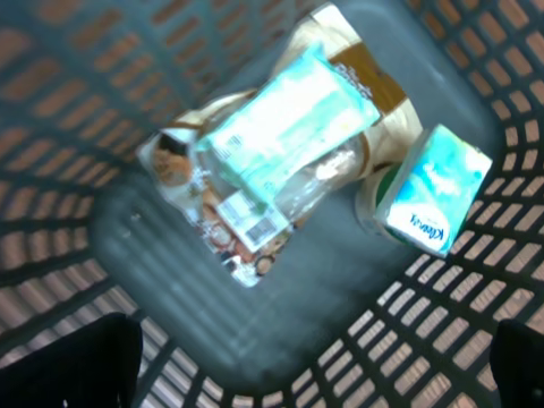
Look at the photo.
* **lateral and vertical end effector move to the teal packet at 307,111 (meters; use signs: + is left and down):** [+0.004, -0.012]
* **axial distance tip to the teal packet at 307,111 (meters):** 0.217
